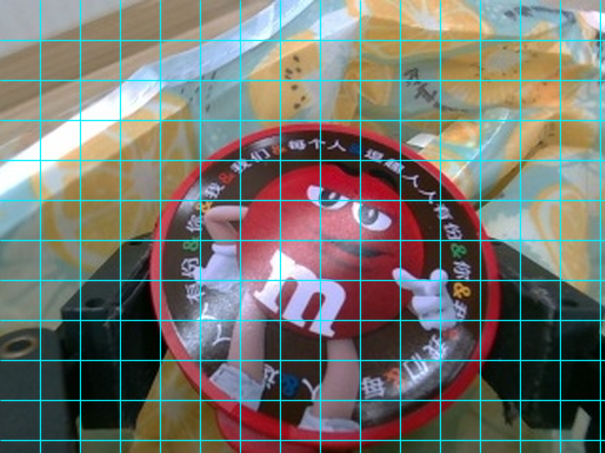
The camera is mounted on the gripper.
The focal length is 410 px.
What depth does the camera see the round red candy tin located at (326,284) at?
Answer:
Approximately 6.3 cm.
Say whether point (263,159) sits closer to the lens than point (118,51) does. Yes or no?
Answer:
yes
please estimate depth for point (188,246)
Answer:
Estimated at 6.5 cm.
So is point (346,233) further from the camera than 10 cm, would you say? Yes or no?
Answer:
no
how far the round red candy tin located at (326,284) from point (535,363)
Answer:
Close to 3.6 cm.
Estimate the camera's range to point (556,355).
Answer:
6.6 cm.
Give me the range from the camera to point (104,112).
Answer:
Roughly 8.5 cm from the viewpoint.
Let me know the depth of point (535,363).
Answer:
Depth: 6.8 cm.
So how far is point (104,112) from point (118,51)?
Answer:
Around 10.8 cm, point to point.
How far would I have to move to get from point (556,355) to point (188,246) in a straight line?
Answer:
I get 6.0 cm.
